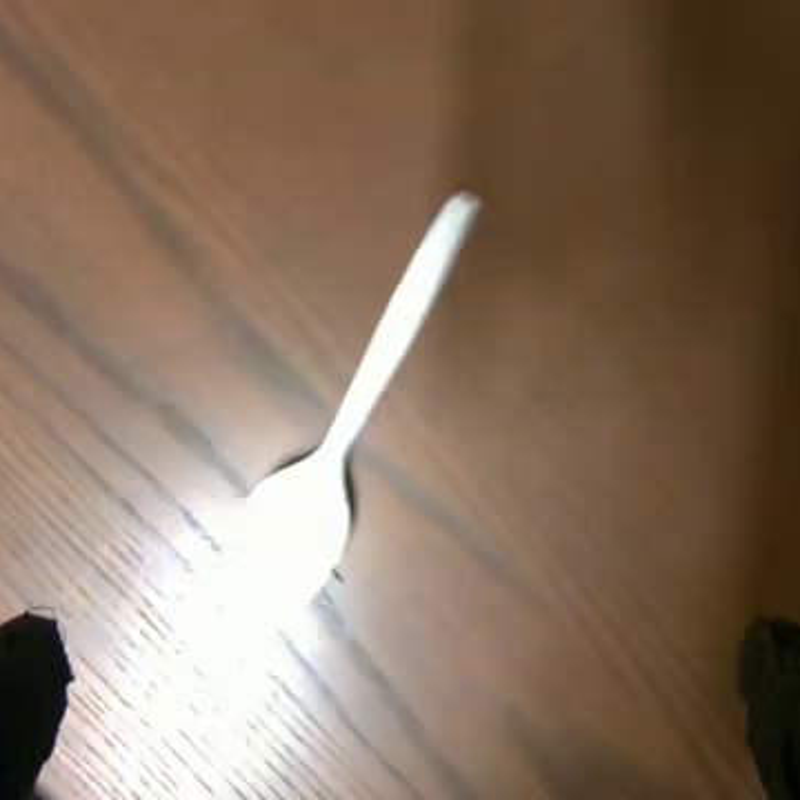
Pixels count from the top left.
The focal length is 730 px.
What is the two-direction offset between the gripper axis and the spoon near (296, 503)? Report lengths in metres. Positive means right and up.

(-0.035, -0.075)

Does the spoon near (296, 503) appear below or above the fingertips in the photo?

above

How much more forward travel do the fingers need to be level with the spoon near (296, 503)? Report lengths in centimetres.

14.6

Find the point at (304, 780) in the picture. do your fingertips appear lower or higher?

higher

